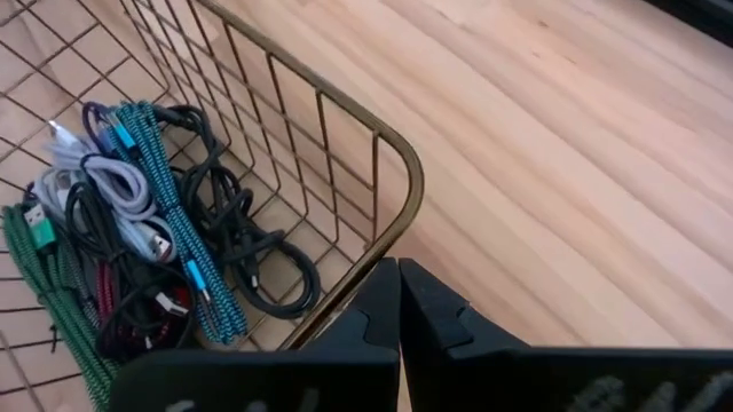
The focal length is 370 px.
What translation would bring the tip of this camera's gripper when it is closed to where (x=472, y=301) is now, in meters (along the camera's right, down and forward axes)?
(0.056, 0.038, 0.116)

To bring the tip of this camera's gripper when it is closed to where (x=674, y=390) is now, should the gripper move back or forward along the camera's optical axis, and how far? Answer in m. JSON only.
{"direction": "back", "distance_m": 0.073}

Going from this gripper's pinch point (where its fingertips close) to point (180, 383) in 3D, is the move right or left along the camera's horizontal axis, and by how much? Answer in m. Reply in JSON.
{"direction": "left", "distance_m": 0.028}

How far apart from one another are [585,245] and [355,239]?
14.4 cm

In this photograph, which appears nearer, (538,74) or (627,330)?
(627,330)

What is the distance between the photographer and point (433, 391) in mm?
71

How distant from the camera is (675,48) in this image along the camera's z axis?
0.268m

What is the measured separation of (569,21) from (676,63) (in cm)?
8.0

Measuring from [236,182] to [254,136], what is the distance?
0.184 feet

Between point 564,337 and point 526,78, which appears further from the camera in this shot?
point 526,78

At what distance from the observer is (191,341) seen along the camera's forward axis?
0.229 m

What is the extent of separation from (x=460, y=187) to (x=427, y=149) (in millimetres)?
37

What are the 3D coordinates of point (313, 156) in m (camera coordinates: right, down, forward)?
(-0.037, -0.039, 0.276)

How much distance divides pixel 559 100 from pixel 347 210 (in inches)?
6.74

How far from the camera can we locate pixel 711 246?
21.9 cm

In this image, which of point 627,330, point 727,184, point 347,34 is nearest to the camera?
point 627,330

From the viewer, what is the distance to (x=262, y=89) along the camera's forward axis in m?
0.305

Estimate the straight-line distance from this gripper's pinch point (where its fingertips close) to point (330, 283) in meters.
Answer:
0.138

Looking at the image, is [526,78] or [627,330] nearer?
[627,330]

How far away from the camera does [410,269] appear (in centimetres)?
9.7

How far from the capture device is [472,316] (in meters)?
0.071

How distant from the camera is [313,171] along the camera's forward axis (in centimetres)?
26.2

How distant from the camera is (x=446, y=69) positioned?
0.288 metres

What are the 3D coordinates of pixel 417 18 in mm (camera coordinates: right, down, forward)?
(46, -159, 310)

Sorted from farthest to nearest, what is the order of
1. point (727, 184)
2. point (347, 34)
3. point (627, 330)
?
point (347, 34) > point (727, 184) > point (627, 330)

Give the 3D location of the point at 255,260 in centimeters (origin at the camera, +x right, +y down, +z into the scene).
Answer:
(-6.7, 3.2, 23.3)

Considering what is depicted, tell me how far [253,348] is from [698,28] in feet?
1.265
